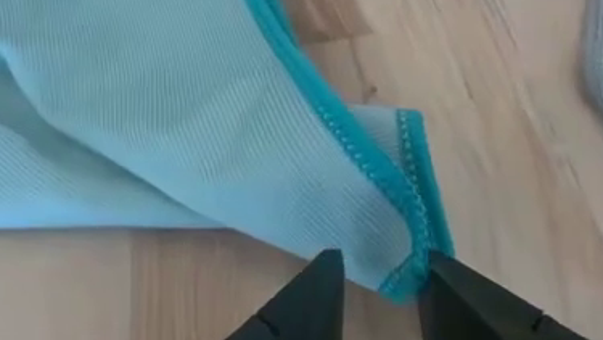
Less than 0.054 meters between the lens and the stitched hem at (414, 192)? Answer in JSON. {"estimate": false}
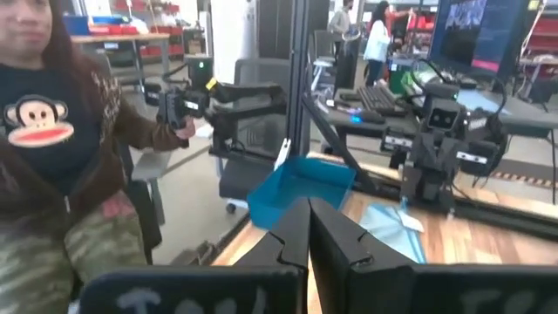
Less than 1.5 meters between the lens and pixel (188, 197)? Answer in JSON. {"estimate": false}
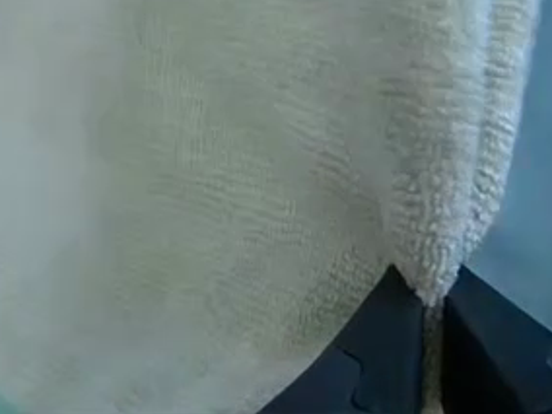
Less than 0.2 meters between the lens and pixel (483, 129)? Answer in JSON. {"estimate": true}
